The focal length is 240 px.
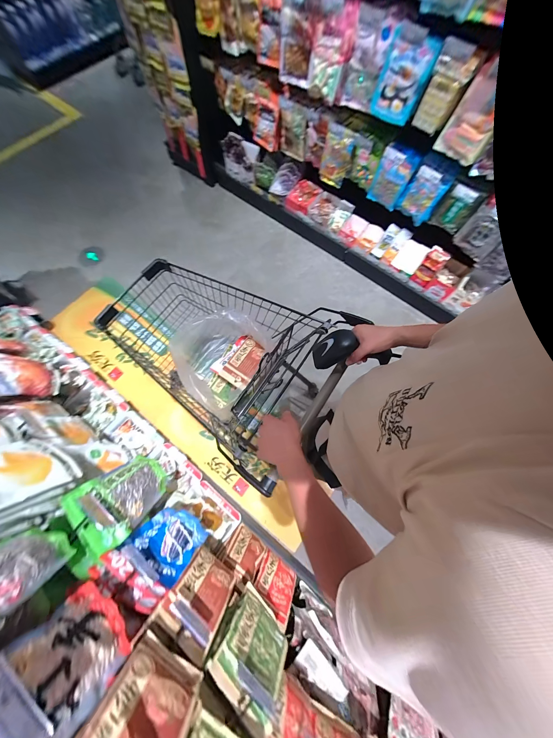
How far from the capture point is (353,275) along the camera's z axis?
1731 millimetres

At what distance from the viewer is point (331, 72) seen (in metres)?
1.04

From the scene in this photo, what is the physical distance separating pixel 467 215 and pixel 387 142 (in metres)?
0.54

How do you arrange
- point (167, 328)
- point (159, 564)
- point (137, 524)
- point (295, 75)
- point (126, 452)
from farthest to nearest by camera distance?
point (295, 75)
point (167, 328)
point (126, 452)
point (137, 524)
point (159, 564)

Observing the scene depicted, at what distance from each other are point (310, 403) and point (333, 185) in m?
1.35

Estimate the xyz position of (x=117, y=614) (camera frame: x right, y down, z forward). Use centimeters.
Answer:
(-31.0, 47.7, 46.7)

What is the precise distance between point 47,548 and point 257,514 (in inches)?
37.10

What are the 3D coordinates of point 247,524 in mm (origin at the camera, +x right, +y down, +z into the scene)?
(-129, 701, 1082)

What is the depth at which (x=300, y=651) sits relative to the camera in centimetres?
81.3

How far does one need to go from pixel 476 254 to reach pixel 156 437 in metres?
1.87

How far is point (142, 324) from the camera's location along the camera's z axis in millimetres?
932

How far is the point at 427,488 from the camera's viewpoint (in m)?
0.13

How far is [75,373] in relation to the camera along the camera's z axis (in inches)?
48.82

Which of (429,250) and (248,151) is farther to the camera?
(248,151)

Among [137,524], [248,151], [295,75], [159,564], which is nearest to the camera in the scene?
[159,564]

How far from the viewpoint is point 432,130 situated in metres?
0.99

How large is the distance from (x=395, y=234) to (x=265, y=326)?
1.20m

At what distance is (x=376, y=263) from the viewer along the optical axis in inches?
61.54

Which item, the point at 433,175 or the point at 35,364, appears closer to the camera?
the point at 35,364

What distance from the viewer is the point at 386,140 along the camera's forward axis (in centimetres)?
117.1

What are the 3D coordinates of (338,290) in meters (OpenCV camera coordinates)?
(0.441, -0.556, 1.702)

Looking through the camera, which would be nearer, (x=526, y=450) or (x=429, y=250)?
(x=526, y=450)

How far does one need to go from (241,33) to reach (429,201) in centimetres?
123.3
